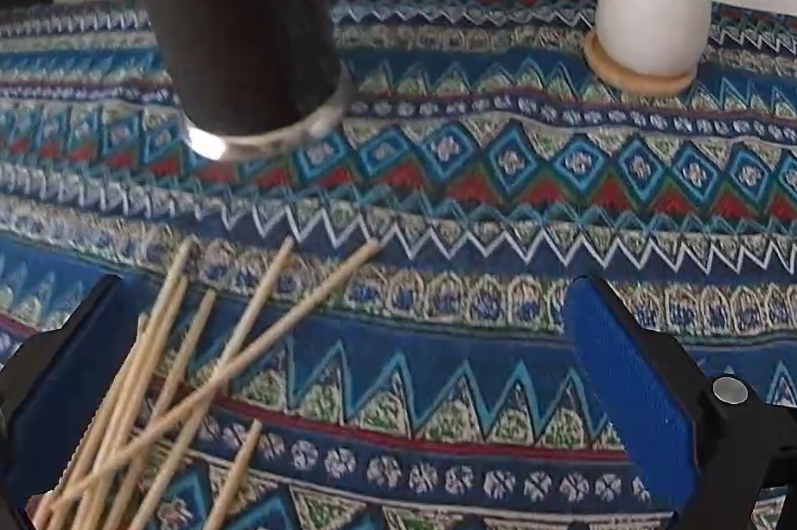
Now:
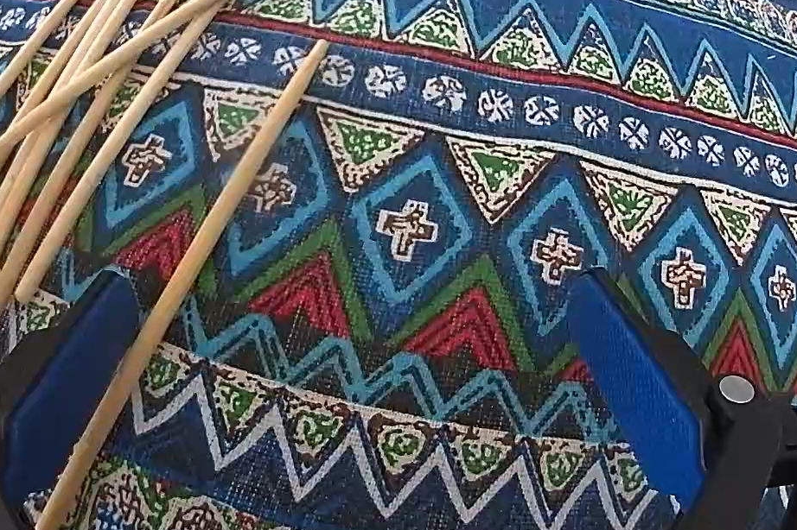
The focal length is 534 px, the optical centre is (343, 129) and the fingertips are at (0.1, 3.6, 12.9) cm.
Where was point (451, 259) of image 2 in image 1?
out of view
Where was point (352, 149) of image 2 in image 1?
[314, 518]
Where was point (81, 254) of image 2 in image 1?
out of view
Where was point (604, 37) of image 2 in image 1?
[527, 396]
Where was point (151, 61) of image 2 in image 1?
[169, 437]
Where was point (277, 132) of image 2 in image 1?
[262, 506]
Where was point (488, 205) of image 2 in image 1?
out of view
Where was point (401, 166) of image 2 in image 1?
[349, 529]
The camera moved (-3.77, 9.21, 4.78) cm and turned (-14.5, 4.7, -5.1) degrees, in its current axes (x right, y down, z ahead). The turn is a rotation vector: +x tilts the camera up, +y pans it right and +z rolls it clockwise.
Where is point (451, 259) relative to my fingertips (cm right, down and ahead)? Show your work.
Same point in image 1: out of view, so can't triangulate
Depth by eye ~ 12.0 cm
Right of the camera = (x - centre x) * depth / focal length = (451 - 343) * 12.0 / 534 = 2.4 cm
Down from the camera = (y - centre y) * depth / focal length = (259 - 129) * 12.0 / 534 = 2.9 cm
From the fingertips = (right, down, depth) - fingertips = (2.4, 2.9, 12.0) - (0.1, 3.6, 12.9) = (2.3, -0.7, -0.9) cm
Would closing now pinch that exact spot? maybe
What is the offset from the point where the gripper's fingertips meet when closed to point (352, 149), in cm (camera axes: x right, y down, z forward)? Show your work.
Same point in image 1: (314, 518)
Lens distortion: too large to triangulate
Depth by eye ~ 13.9 cm
Right of the camera = (x - centre x) * depth / focal length = (352 - 343) * 13.9 / 534 = 0.2 cm
Down from the camera = (y - centre y) * depth / focal length = (149 - 129) * 13.9 / 534 = 0.5 cm
From the fingertips = (right, down, depth) - fingertips = (0.2, 0.5, 13.9) - (0.1, 3.6, 12.9) = (0.1, -3.1, 1.0) cm
Would closing now pinch that exact spot? no
